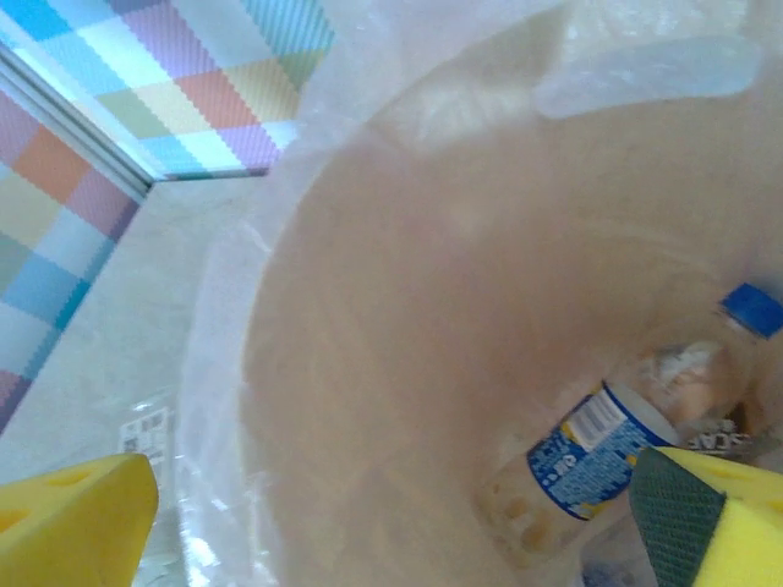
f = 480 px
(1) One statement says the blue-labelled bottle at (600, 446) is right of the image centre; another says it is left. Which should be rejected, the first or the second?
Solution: the second
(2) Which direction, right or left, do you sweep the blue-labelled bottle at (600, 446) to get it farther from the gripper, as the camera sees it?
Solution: right
